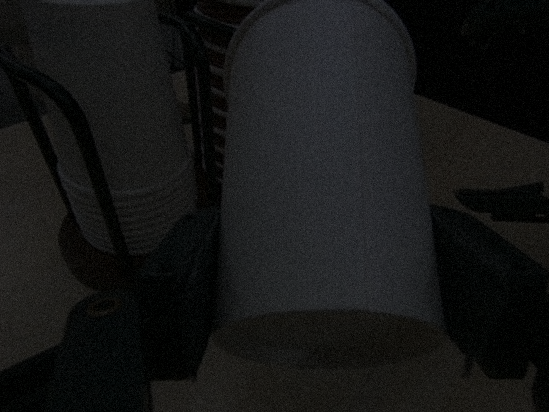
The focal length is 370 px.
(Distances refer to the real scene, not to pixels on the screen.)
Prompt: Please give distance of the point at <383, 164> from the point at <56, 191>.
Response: 28.6 cm

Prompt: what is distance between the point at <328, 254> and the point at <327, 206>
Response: 1.0 cm

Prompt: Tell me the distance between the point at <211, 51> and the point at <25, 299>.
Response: 18.2 cm

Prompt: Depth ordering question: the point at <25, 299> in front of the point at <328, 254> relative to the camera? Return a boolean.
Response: False

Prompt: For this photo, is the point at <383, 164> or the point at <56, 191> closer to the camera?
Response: The point at <383, 164>

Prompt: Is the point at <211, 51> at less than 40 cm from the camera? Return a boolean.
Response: True

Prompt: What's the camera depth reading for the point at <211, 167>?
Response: 22.8 cm

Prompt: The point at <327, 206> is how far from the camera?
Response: 7.4 cm

